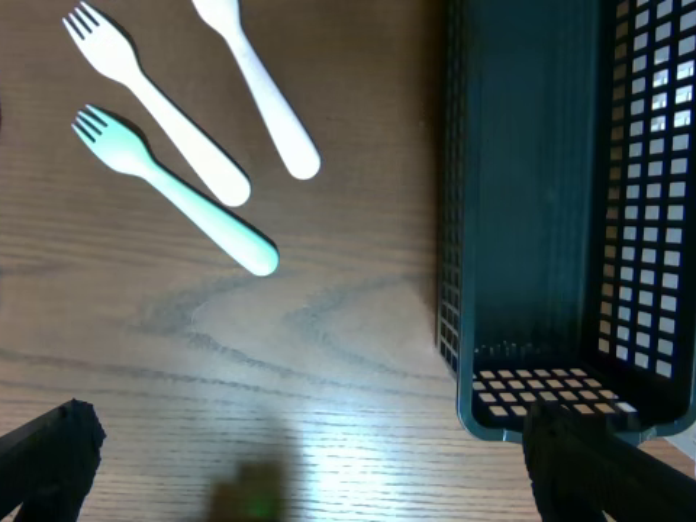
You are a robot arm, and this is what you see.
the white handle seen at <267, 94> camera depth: 0.297m
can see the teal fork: Yes
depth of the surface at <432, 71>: 0.310m
